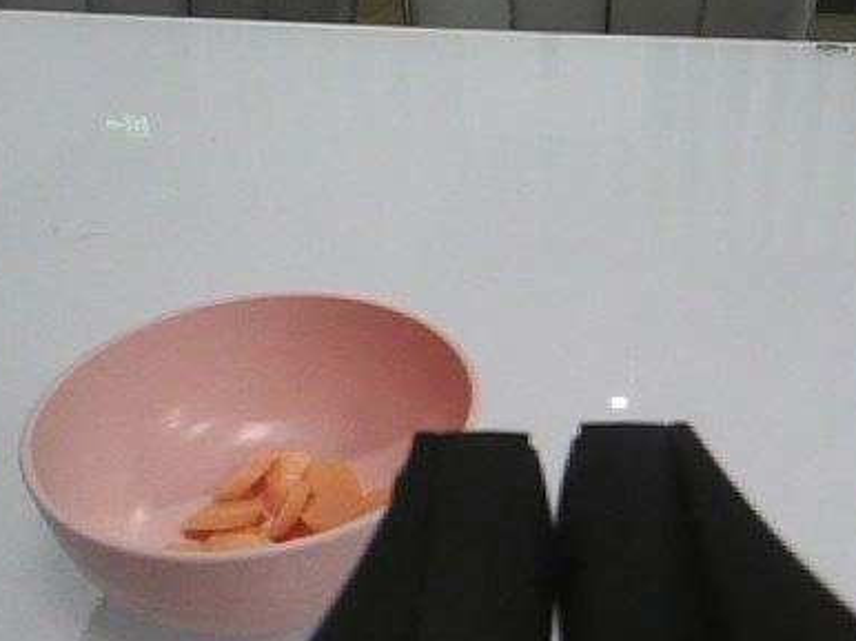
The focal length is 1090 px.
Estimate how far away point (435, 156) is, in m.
0.674
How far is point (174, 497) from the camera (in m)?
0.370
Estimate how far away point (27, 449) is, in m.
0.323
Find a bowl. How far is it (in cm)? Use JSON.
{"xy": [131, 442], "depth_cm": 37.4}
